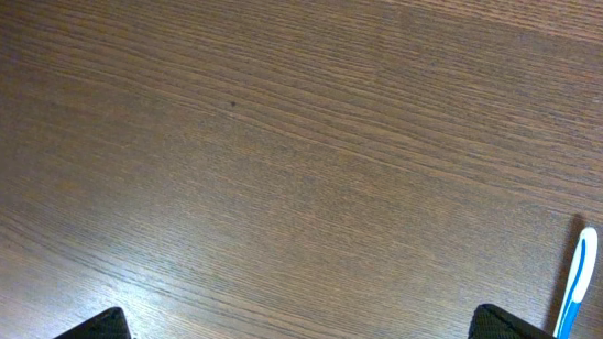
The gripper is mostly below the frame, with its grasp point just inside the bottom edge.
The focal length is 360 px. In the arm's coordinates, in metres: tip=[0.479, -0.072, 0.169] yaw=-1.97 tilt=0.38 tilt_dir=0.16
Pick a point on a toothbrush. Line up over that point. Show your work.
Toothbrush: at (585, 251)
Where the gripper would land: (352, 213)
Error right in the picture ≈ 0.152 m
Error up in the picture ≈ -0.016 m
Picture right, in the arm's axes = (cos(yaw), sin(yaw)) = (cos(-1.97), sin(-1.97)) = (-0.389, -0.921)
Picture up, in the arm's axes = (-sin(yaw), cos(yaw)) = (0.921, -0.389)
Move = error right × picture right + error up × picture up = 0.152 × (-0.389, -0.921) + (-0.016) × (0.921, -0.389) = (-0.074, -0.134) m
New position = tip + move = (0.479, -0.072) + (-0.074, -0.134) = (0.405, -0.206) m
Distance to move = √((-0.074)² + (-0.134)²) = 0.153 m
Lined up before the move (within 0.02 m)? 0.153 ≥ 0.02, so no
